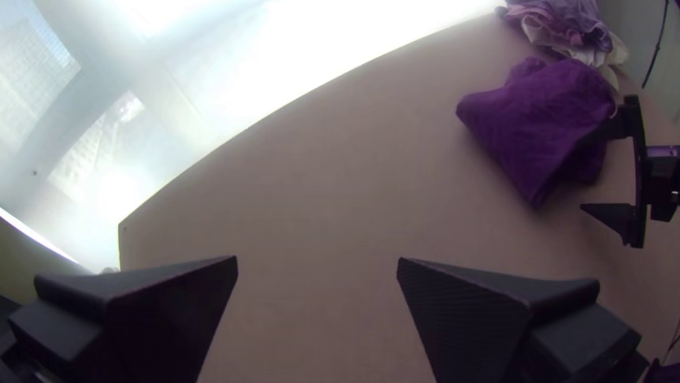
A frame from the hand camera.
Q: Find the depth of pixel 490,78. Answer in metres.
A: 0.393
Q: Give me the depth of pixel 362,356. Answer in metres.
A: 0.234
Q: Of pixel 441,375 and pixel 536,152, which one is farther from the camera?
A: pixel 536,152
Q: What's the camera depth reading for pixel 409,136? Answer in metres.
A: 0.361
